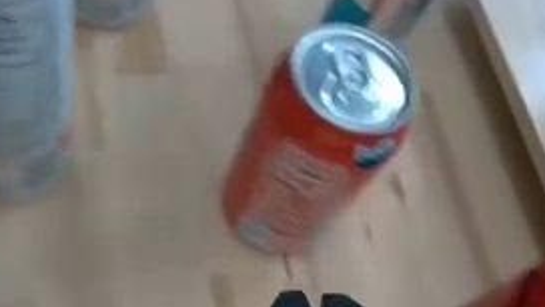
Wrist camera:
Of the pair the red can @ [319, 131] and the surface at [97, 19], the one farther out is the surface at [97, 19].
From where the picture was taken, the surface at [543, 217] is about 42.4 cm away.
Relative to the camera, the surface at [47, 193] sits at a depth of 33.8 cm.
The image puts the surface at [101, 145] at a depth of 36.4 cm.
